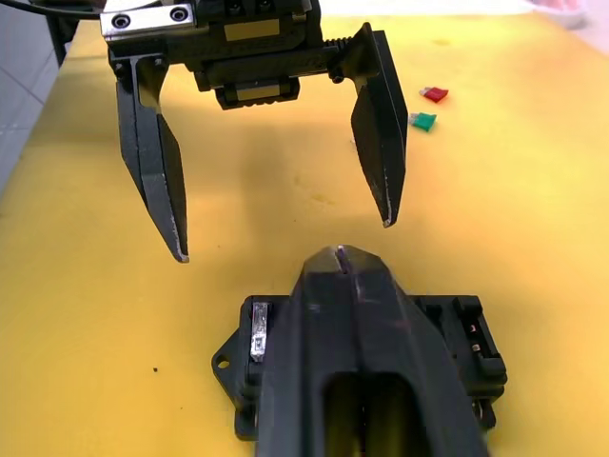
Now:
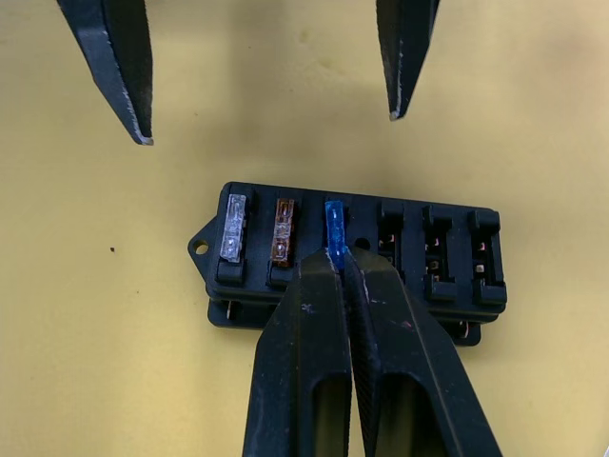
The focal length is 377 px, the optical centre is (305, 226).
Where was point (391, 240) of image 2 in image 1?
hidden
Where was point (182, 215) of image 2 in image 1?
[206, 340]
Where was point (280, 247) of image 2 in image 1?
hidden
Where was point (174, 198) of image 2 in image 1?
[198, 326]
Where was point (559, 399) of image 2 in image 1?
out of view
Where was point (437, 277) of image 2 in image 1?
hidden
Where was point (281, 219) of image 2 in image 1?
hidden
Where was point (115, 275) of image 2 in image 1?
[149, 403]
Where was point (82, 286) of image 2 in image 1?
[117, 417]
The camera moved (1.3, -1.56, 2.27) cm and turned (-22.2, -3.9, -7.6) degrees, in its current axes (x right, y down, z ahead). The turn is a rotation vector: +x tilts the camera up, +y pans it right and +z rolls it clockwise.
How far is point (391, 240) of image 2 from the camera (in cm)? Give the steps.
Same point in image 1: hidden, so can't triangulate
Depth ≈ 11.6 cm
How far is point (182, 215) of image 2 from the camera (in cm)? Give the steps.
Same point in image 1: (206, 340)
Lens distortion: small
Without the rotation = (206, 340) rotated by (22.2, 3.9, 7.6) degrees = (232, 179)
Shift in x = 232 − 182 = 50 px
Pixels from centre = 232 − 305 = -73 px
Depth = (focal length × move right − pixels from centre × move ahead) ÷ shift = (377 × 1.3 − (-73) × 2.27) ÷ 50 = (490.1 − (-165.71)) ÷ 50 = 655.81 ÷ 50 = 13.1 cm
